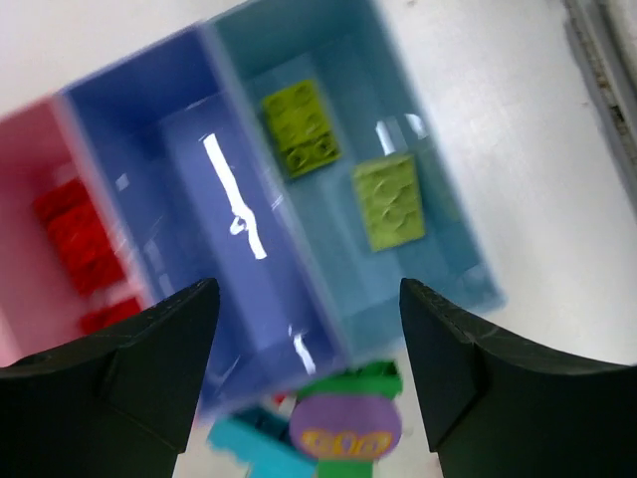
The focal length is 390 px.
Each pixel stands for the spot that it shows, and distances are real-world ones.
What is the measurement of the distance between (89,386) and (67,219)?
195mm

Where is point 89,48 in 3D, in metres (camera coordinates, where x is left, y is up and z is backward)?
(0.148, 0.125, -0.245)

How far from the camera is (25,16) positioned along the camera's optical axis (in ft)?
0.806

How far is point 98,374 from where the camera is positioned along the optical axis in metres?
0.072

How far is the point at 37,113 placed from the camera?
180 mm

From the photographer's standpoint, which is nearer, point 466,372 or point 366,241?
point 466,372

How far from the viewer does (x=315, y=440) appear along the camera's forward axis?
220mm

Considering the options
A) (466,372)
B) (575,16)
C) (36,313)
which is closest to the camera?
(466,372)

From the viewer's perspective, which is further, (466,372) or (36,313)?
(36,313)

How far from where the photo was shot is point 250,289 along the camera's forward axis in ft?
0.806

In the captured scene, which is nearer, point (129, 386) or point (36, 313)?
point (129, 386)

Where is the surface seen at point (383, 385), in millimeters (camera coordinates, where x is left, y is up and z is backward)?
(-35, -79, -217)

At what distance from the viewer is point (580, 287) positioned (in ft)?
0.781

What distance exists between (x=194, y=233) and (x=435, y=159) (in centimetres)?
15.0

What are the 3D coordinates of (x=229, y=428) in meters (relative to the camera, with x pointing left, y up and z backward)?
(0.053, -0.106, -0.222)

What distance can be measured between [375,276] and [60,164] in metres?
0.210

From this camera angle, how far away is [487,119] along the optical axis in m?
0.236

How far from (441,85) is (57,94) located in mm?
204

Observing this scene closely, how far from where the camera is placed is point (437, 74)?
0.236m

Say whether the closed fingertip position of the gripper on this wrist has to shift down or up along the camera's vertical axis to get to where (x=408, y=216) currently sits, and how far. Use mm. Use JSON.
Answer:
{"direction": "up", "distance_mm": 32}

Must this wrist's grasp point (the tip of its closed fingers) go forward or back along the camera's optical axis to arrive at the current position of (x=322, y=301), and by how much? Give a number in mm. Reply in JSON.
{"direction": "forward", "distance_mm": 27}

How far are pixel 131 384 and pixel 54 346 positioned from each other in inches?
6.45

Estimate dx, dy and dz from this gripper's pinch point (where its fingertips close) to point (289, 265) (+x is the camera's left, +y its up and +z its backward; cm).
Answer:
(1.4, 0.3, -9.4)

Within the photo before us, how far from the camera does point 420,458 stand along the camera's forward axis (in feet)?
0.817

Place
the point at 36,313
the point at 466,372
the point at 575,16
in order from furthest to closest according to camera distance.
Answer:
the point at 575,16
the point at 36,313
the point at 466,372

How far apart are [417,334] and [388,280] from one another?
12.1 centimetres

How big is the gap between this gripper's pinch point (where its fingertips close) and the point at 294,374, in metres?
0.051
